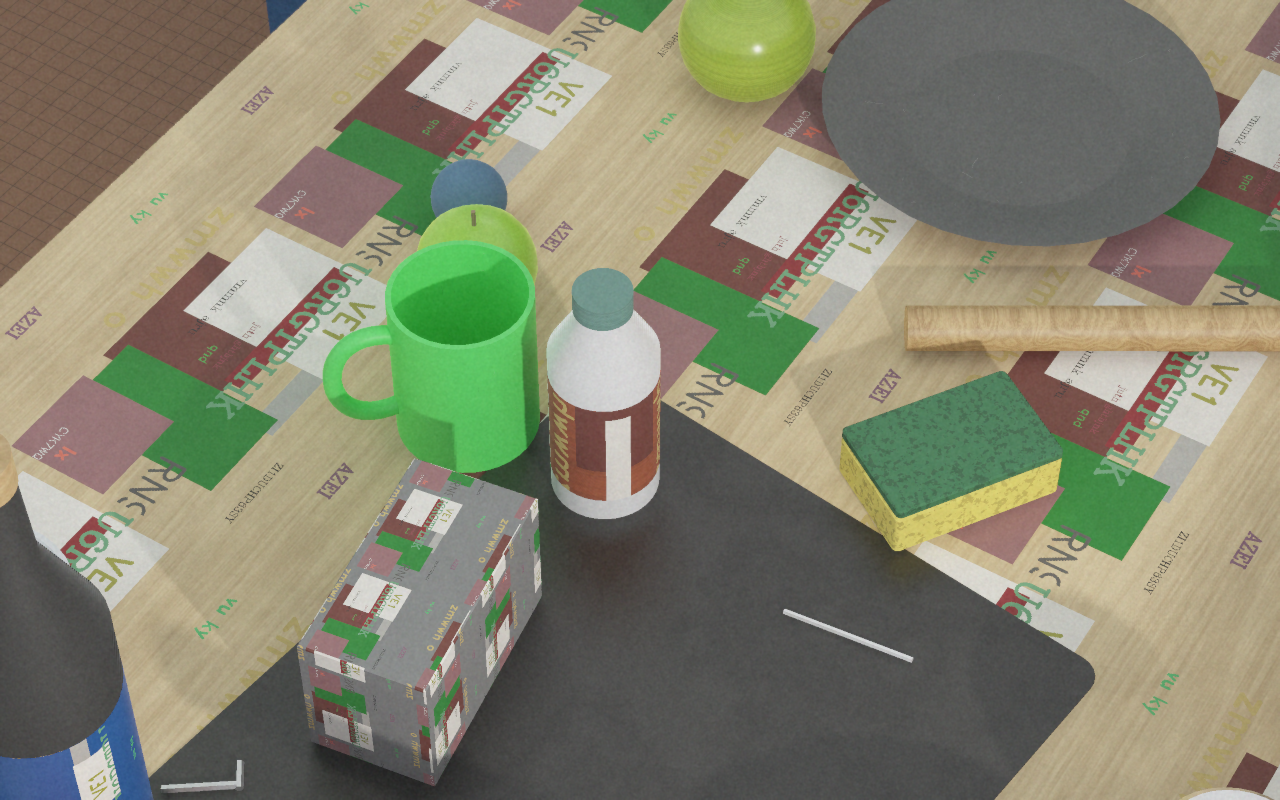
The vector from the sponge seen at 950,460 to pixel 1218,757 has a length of 20 cm.
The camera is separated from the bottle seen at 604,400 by 141 cm.
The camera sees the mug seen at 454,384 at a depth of 145 cm.
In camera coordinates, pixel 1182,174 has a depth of 163 cm.
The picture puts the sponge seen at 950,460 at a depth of 147 cm.
